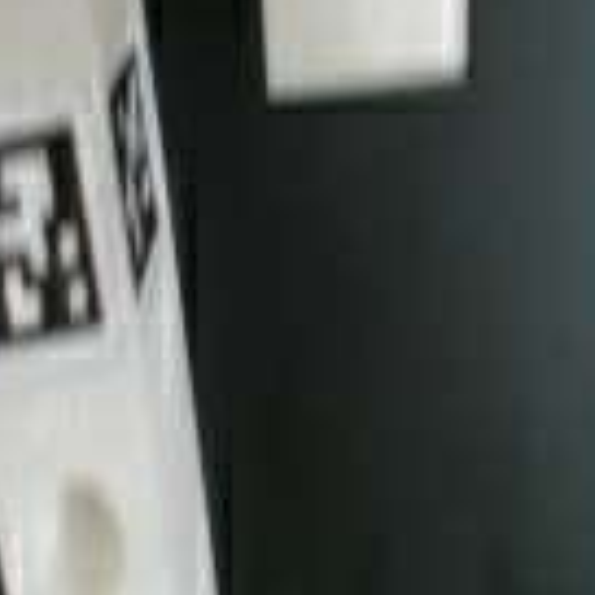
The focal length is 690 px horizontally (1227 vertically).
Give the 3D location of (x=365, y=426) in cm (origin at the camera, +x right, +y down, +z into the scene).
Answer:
(1.5, 1.6, 15.4)

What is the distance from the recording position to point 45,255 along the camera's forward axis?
114 mm

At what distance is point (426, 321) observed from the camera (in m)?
0.148

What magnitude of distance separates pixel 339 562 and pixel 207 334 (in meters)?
0.044

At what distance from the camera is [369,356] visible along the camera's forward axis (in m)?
0.150

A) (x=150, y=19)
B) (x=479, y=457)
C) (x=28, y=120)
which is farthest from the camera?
(x=479, y=457)

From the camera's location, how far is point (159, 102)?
0.138m

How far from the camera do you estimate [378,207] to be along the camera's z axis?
14.3cm

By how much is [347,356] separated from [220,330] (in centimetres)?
2.8

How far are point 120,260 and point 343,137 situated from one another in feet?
0.157

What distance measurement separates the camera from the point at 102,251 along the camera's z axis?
11.5 cm

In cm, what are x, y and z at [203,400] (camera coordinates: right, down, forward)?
(-2.1, 1.3, 15.3)

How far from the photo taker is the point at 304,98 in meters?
0.138

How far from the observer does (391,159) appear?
140mm

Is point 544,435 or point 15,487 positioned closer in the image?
point 15,487

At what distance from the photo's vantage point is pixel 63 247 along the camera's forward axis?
0.374ft

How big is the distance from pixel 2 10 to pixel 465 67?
0.273 feet

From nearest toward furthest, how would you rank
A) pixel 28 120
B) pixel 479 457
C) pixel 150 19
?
pixel 28 120 → pixel 150 19 → pixel 479 457

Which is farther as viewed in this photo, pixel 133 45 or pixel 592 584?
pixel 592 584

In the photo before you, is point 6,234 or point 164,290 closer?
point 6,234

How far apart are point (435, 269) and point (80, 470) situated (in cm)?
7.4

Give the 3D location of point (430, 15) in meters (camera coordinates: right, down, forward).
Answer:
(0.020, -0.024, 0.103)
